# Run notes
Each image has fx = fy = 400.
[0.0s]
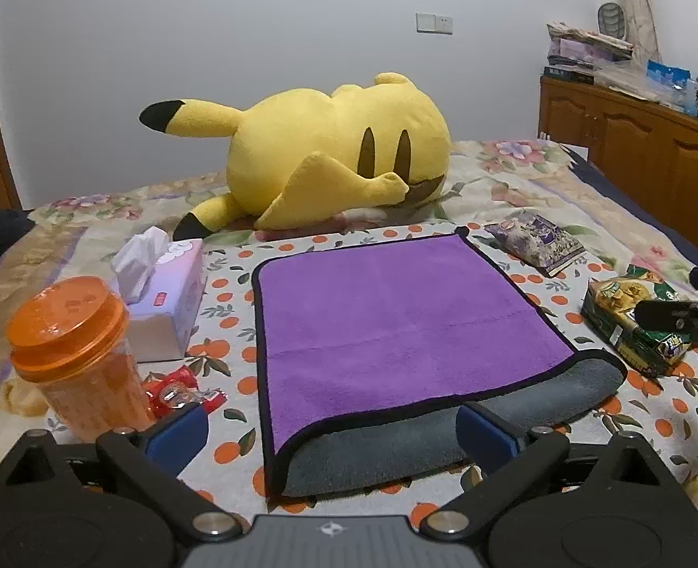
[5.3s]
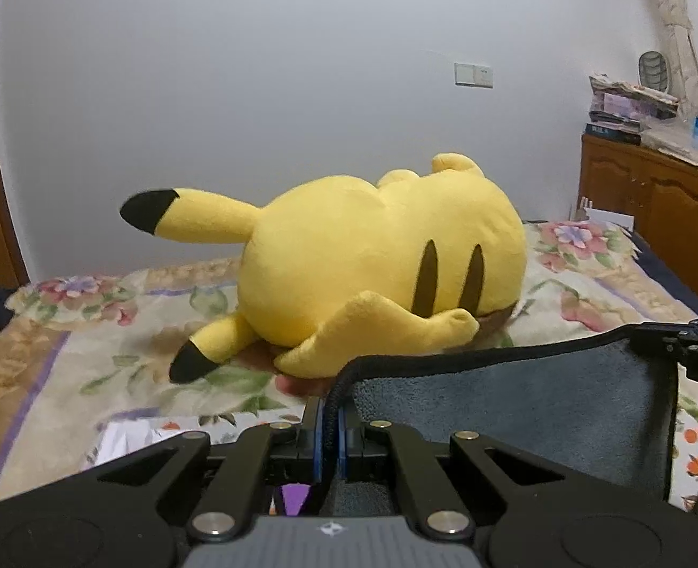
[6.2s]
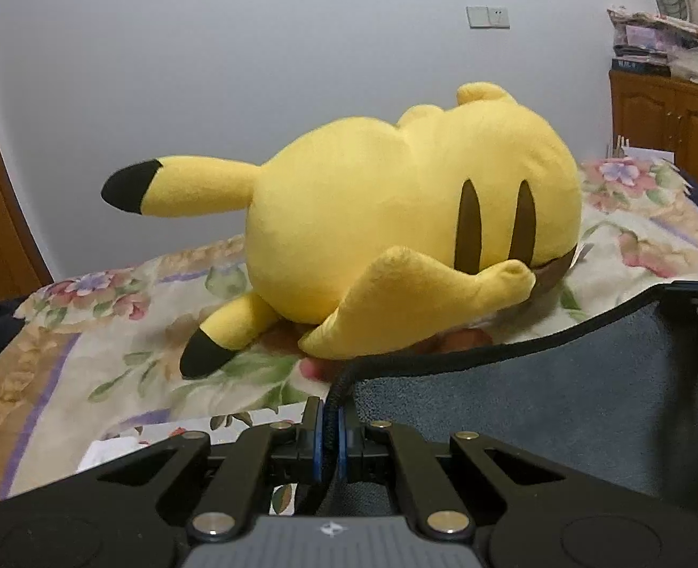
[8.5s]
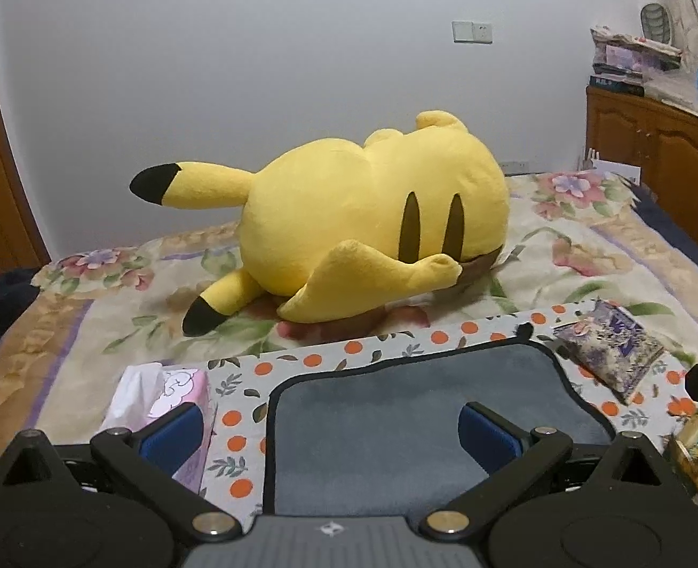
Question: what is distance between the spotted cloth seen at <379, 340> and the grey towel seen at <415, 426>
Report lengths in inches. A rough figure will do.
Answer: roughly 6 inches

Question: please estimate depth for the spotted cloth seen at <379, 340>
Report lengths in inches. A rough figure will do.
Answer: roughly 18 inches

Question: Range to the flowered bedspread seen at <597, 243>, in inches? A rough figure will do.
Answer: roughly 26 inches

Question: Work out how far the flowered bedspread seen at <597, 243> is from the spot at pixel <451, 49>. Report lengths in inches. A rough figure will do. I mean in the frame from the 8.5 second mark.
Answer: roughly 44 inches

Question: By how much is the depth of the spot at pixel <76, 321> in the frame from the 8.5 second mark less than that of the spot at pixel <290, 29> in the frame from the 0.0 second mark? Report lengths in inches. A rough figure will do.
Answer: 32 inches

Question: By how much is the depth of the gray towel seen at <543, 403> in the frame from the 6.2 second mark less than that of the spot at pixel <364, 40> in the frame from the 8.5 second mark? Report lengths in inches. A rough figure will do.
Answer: 44 inches

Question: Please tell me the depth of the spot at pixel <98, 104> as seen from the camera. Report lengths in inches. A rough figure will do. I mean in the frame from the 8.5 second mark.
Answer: roughly 49 inches

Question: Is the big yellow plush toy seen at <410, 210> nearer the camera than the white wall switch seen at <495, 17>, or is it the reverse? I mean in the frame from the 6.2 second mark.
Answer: the big yellow plush toy

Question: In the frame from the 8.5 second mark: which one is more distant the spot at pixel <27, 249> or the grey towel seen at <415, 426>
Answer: the spot at pixel <27, 249>

